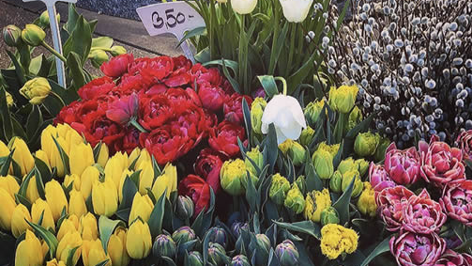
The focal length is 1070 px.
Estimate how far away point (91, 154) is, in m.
1.374
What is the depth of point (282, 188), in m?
1.358
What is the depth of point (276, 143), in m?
1.401
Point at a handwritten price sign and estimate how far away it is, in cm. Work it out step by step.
Location: (171, 21)
Edge pixels: (137, 9), (204, 26)
Span in pixels = √((204 - 137)² + (26 - 9)²) = 69 px
Actual span ≈ 10.6 cm
Distance = focal length · actual span / span in pixels = 1070 · 10.6 / 69 = 164.4 cm
